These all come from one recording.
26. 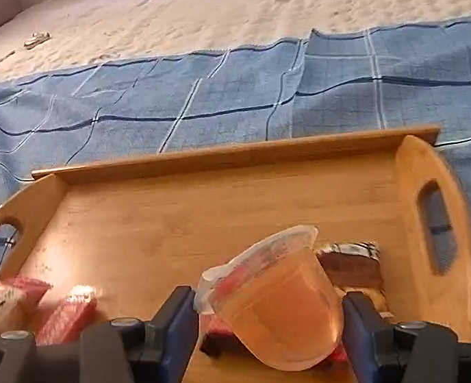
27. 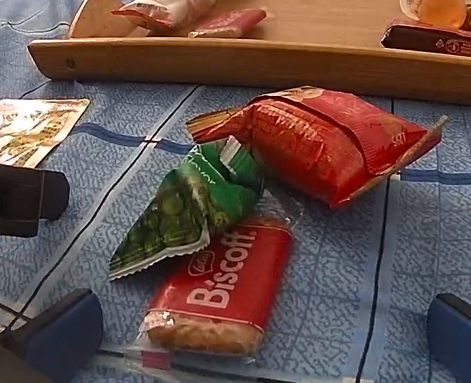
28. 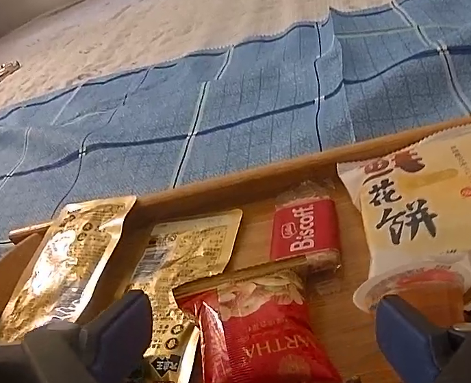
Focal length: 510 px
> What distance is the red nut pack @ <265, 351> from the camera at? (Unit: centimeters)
18.1 centimetres or so.
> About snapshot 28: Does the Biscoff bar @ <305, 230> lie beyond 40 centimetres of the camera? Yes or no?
No
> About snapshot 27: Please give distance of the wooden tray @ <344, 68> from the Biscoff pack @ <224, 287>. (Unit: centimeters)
Just about 15.6 centimetres.
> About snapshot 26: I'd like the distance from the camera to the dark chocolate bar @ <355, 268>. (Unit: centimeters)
The depth is 29.1 centimetres.
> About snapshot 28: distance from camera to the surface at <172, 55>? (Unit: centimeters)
That's 64.6 centimetres.
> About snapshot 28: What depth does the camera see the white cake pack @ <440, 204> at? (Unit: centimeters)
Its depth is about 21.7 centimetres.
